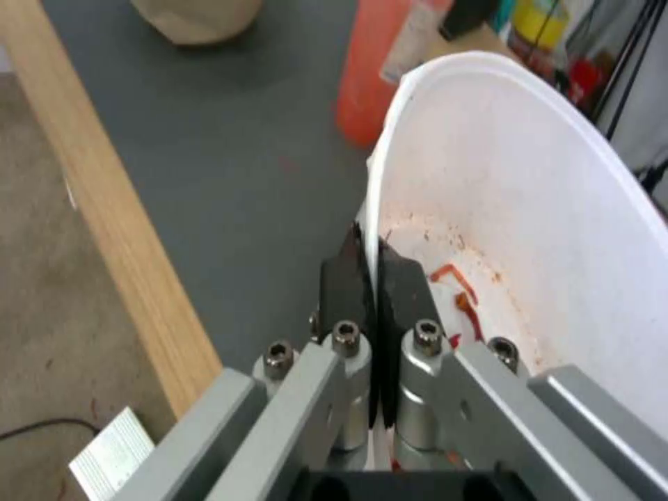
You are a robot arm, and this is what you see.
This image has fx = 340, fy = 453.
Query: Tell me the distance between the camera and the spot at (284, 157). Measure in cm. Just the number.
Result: 32.2
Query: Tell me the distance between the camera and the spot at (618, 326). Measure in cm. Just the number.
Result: 19.5
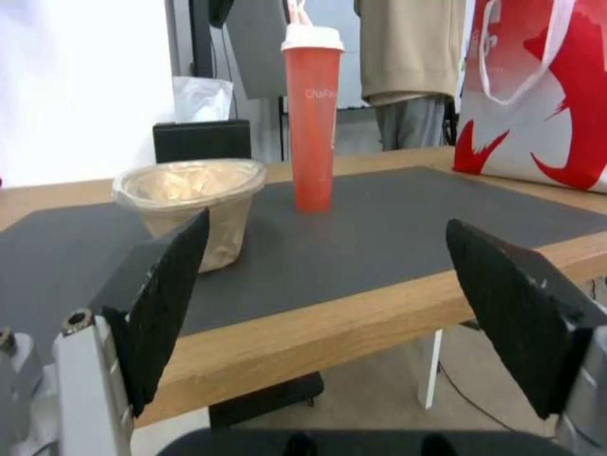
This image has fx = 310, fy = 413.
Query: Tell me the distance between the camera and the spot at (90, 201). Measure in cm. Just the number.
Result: 53.8
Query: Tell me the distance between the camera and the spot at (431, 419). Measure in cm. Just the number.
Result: 119.4
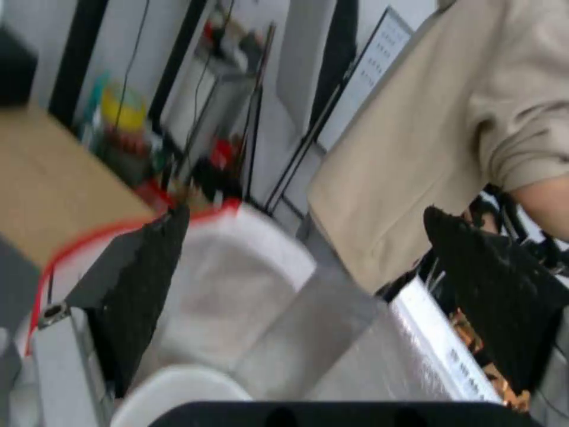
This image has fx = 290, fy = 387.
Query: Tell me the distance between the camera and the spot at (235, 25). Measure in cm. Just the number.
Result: 215.9
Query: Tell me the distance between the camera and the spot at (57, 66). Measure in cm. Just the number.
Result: 76.3
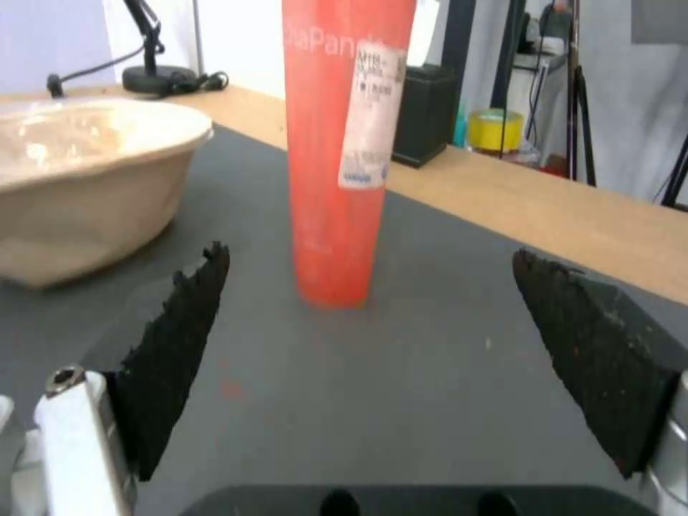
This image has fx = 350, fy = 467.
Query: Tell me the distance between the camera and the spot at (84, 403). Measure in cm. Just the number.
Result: 6.2
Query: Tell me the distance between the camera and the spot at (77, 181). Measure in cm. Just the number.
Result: 19.8
